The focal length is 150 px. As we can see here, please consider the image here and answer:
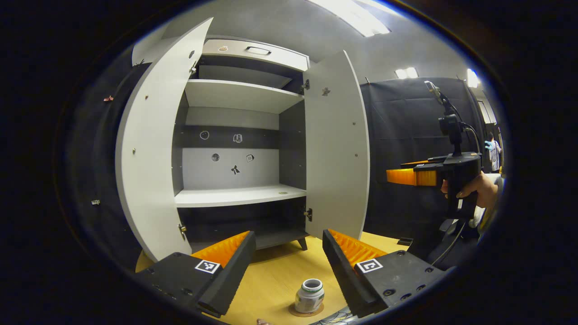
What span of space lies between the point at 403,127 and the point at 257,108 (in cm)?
112.6

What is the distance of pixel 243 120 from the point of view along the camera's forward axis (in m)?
0.703

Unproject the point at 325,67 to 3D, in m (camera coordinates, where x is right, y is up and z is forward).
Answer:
(0.143, 0.429, 0.429)

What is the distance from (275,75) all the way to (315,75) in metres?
0.234

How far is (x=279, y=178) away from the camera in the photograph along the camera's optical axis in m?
0.825

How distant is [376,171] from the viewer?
41.92 inches

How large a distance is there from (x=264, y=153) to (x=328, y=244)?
69.6 centimetres

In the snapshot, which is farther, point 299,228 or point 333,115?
point 299,228

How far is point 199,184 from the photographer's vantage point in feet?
1.980

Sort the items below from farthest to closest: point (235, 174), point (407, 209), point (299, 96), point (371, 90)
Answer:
point (371, 90), point (407, 209), point (235, 174), point (299, 96)

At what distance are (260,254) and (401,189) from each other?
1.135m

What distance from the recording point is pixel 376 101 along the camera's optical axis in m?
1.039

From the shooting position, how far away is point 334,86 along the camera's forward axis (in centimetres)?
41.1

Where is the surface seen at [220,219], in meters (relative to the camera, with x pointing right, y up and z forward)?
(-0.351, -0.320, 0.640)

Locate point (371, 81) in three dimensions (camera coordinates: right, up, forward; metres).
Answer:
(0.868, 0.984, 1.082)

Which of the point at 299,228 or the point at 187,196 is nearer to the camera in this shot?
the point at 187,196

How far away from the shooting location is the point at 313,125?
0.528 m

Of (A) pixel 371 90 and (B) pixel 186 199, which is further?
(A) pixel 371 90

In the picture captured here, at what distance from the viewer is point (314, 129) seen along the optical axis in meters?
0.523

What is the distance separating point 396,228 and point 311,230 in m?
0.951

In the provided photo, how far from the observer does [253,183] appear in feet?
2.468

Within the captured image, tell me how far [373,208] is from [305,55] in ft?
4.519

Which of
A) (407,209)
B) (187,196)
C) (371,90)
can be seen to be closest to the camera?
(187,196)
